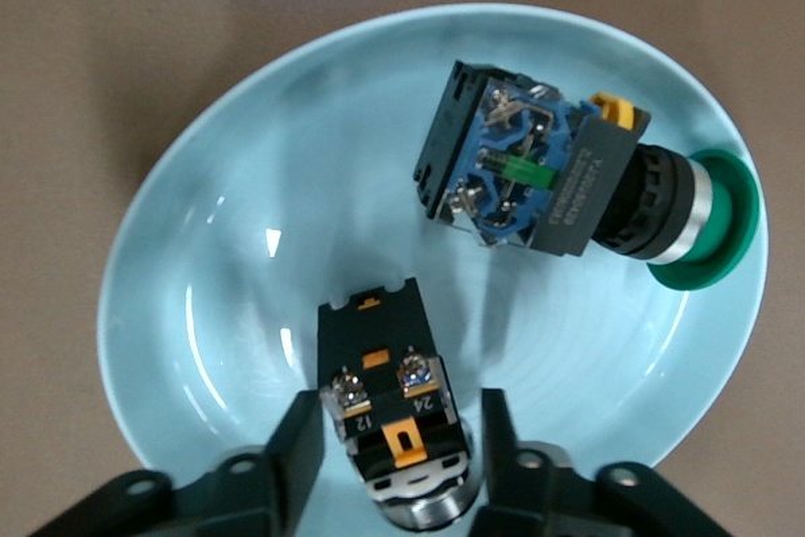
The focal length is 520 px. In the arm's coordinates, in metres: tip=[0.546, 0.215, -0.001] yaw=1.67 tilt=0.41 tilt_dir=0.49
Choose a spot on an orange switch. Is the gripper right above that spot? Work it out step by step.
Orange switch: at (408, 446)
Spot straight below the gripper: (402, 417)
Error right in the picture ≈ -0.001 m
Error up in the picture ≈ 0.023 m, ignoring height (the point only appears below the landing spot because of the viewpoint)
Picture right, in the arm's axes = (cos(yaw), sin(yaw)) = (cos(1.67), sin(1.67)) = (-0.099, 0.995)
Picture up, in the arm's axes = (-sin(yaw), cos(yaw)) = (-0.995, -0.099)
Move = error right * picture right + error up * picture up = -0.001 * (-0.099, 0.995) + 0.023 * (-0.995, -0.099) = (-0.023, -0.003) m
New position = tip + move = (0.546, 0.215) + (-0.023, -0.003) = (0.523, 0.212) m
Distance to move = sqrt((-0.023)^2 + (-0.003)^2) = 0.023 m
Lined up (within 0.02 m)? 0.023 >= 0.02, so no
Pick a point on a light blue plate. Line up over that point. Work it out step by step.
Light blue plate: at (203, 295)
Spot straight below the gripper: (402, 417)
Error right in the picture ≈ -0.051 m
Error up in the picture ≈ 0.048 m
Picture right, in the arm's axes = (cos(yaw), sin(yaw)) = (cos(1.67), sin(1.67)) = (-0.099, 0.995)
Picture up, in the arm's axes = (-sin(yaw), cos(yaw)) = (-0.995, -0.099)
Move = error right * picture right + error up * picture up = -0.051 * (-0.099, 0.995) + 0.048 * (-0.995, -0.099) = (-0.043, -0.055) m
New position = tip + move = (0.546, 0.215) + (-0.043, -0.055) = (0.503, 0.160) m
Distance to move = sqrt((-0.043)^2 + (-0.055)^2) = 0.070 m
Already lined up (within 0.02 m)? 0.070 >= 0.02, so no
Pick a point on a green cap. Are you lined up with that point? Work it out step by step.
Green cap: at (731, 222)
Spot straight below the gripper: (402, 417)
Error right in the picture ≈ 0.083 m
Error up in the picture ≈ 0.070 m
Picture right, in the arm's axes = (cos(yaw), sin(yaw)) = (cos(1.67), sin(1.67)) = (-0.099, 0.995)
Picture up, in the arm's axes = (-sin(yaw), cos(yaw)) = (-0.995, -0.099)
Move = error right * picture right + error up * picture up = 0.083 * (-0.099, 0.995) + 0.070 * (-0.995, -0.099) = (-0.078, 0.076) m
New position = tip + move = (0.546, 0.215) + (-0.078, 0.076) = (0.468, 0.291) m
Distance to move = sqrt((-0.078)^2 + 0.076^2) = 0.109 m
Lined up (within 0.02 m)? 0.109 >= 0.02, so no
